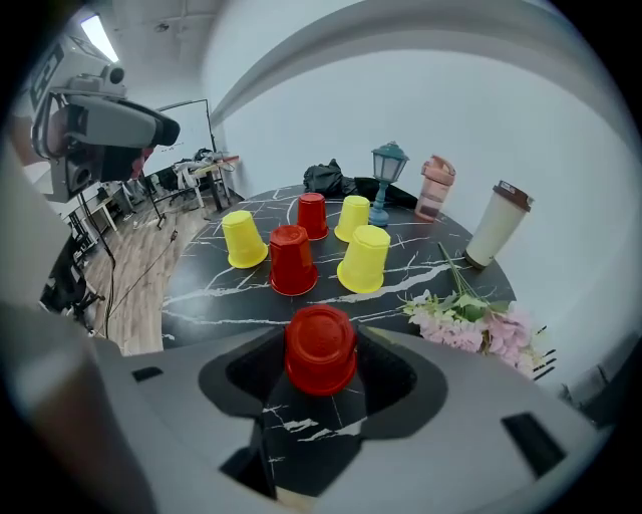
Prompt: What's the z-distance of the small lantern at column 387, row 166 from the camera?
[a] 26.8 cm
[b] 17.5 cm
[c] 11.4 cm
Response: [a]

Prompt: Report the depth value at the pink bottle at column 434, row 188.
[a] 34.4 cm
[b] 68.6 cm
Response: [a]

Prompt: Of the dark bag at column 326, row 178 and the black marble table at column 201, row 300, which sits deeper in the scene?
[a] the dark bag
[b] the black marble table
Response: [a]

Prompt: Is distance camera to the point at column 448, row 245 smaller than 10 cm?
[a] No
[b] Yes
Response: [a]

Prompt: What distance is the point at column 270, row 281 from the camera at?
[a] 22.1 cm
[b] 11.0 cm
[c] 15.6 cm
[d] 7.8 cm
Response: [a]

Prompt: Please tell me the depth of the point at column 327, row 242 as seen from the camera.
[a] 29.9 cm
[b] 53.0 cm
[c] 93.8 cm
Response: [a]

